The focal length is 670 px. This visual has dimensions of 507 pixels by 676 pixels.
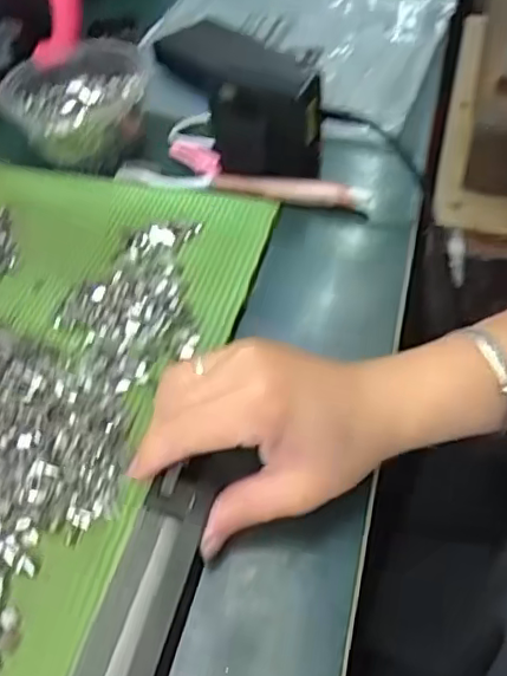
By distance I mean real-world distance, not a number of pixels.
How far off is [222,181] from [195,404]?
8.91 inches

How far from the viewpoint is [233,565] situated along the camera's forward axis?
0.32 meters

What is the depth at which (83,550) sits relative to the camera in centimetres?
31.3

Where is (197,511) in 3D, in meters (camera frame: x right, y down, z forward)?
(-0.026, 0.079, 0.313)

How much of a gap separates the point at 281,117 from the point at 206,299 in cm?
15.9

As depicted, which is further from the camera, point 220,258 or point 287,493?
point 220,258

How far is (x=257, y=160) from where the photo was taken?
50.2cm

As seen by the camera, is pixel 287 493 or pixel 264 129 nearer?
pixel 287 493

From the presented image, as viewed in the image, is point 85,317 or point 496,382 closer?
point 496,382

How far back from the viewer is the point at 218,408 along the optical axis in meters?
0.29

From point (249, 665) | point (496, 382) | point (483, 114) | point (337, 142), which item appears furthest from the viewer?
point (337, 142)

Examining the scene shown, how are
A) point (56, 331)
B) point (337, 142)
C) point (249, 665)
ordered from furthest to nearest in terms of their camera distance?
point (337, 142) → point (56, 331) → point (249, 665)

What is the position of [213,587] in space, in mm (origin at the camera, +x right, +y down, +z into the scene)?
(-19, 113, 311)

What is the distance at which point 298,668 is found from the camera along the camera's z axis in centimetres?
28.5

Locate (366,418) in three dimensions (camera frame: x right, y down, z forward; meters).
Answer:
(0.049, 0.035, 0.301)

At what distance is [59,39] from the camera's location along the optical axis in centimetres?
55.4

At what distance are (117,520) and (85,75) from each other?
380 mm

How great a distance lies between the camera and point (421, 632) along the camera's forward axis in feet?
0.98

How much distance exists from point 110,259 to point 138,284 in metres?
0.04

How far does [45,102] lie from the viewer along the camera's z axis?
53.0 centimetres

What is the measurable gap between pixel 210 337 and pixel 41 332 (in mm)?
103

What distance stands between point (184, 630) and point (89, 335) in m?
0.17

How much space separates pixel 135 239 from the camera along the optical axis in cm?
44.5
